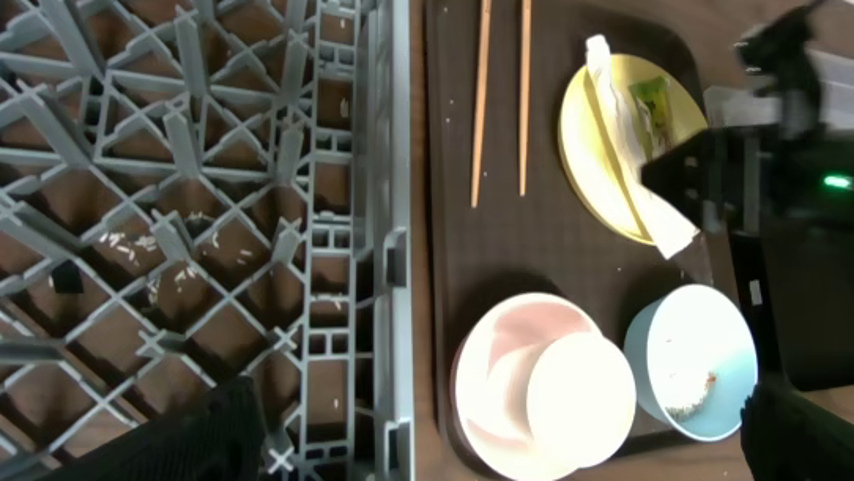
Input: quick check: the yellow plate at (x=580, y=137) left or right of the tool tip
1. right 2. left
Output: 1
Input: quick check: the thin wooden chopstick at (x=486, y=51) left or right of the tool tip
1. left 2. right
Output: 1
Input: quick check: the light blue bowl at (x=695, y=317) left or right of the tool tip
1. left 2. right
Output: 2
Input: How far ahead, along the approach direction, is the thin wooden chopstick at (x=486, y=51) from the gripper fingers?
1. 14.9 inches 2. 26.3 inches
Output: 1
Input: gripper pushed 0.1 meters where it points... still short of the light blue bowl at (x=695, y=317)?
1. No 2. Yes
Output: 2
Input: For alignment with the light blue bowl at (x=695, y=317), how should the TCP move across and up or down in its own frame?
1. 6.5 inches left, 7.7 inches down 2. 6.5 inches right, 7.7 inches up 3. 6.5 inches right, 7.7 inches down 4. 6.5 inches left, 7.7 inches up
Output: 3
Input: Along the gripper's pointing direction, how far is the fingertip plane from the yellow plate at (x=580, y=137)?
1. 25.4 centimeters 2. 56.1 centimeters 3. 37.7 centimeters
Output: 3
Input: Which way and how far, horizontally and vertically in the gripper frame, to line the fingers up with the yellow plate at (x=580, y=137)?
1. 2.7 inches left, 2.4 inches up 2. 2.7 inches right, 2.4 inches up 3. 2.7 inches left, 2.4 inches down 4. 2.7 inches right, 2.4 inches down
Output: 4
